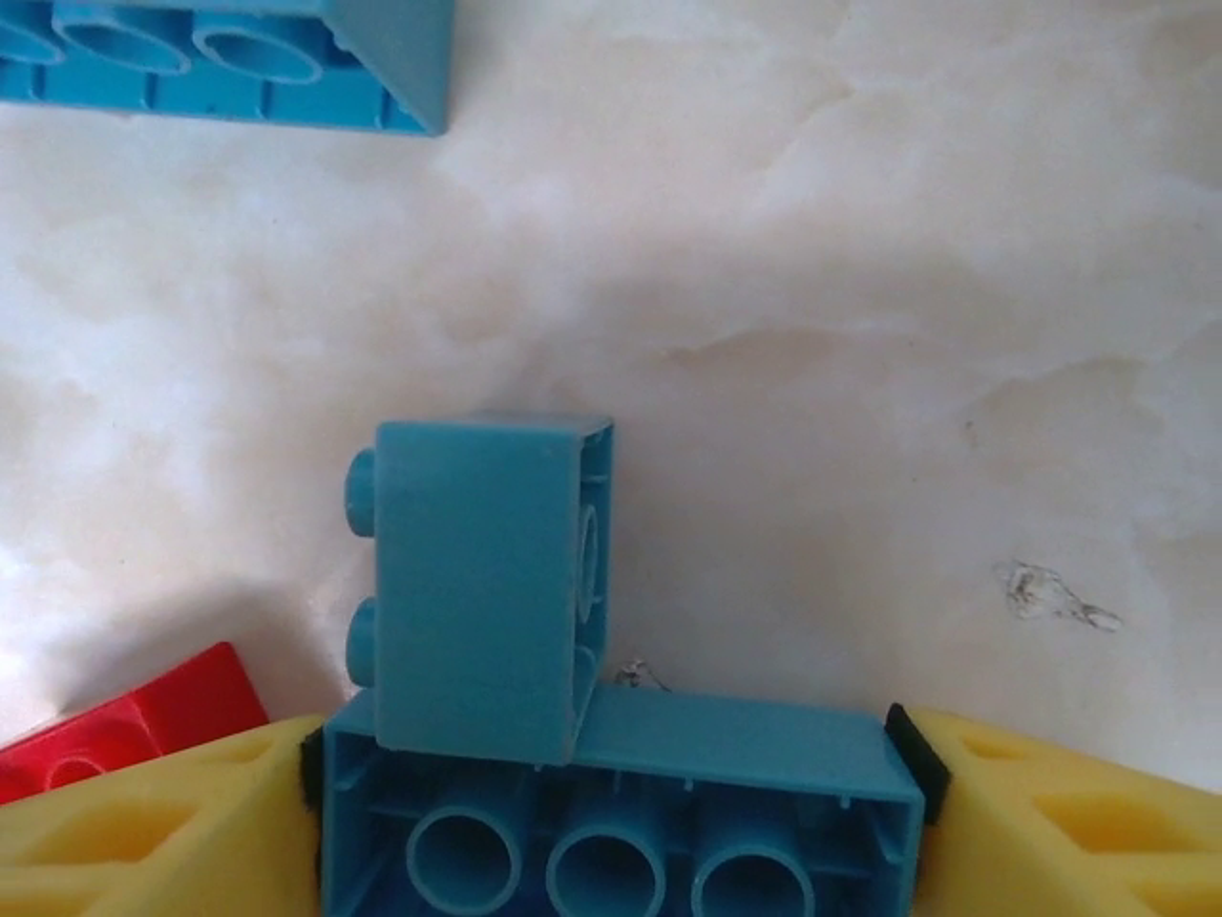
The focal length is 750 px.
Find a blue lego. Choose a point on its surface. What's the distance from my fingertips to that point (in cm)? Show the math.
Where the fingertips would meet: at (616, 750), depth ≈ 9.3 cm
Blue lego: at (478, 644), depth ≈ 7.0 cm
Forward = object depth - fingertip depth = 7.0 - 9.3 = -2.3 cm
Right of the fingertips ≈ -1.3 cm
Down from the fingertips ≈ -1.9 cm
Total distance = sqrt(forward^2 + right^2 + down^2) = sqrt((-2.3)^2 + (-1.3)^2 + (-1.9)^2) = 3.3 cm
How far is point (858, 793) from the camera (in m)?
0.074
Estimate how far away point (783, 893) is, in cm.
7.5
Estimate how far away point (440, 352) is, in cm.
10.0
